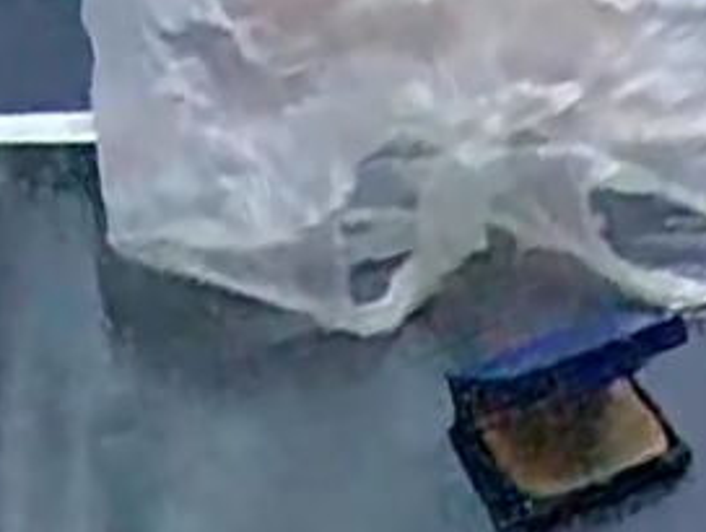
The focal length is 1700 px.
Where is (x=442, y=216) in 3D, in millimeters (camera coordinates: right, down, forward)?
(31, -17, 589)

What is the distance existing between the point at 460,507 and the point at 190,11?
0.194 meters

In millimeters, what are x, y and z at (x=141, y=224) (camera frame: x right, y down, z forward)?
(-69, -14, 562)

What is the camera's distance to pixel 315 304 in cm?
57.3

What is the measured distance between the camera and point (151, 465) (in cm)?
54.3

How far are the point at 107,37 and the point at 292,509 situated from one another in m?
0.172

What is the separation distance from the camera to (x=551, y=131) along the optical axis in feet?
1.941

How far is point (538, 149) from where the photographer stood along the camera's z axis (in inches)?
23.28

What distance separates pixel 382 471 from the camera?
1.797ft

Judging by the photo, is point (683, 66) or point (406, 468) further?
point (683, 66)

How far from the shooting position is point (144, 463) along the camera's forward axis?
544 mm

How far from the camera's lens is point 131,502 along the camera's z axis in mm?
534

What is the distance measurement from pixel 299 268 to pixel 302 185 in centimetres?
2.7

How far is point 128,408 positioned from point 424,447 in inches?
3.80

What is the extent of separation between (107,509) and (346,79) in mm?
173

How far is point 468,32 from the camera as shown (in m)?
0.609

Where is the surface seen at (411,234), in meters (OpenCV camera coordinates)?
(0.020, -0.011, 0.597)

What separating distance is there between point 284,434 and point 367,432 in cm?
2.7

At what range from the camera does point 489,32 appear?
0.608 m

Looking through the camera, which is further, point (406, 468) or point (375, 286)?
point (375, 286)
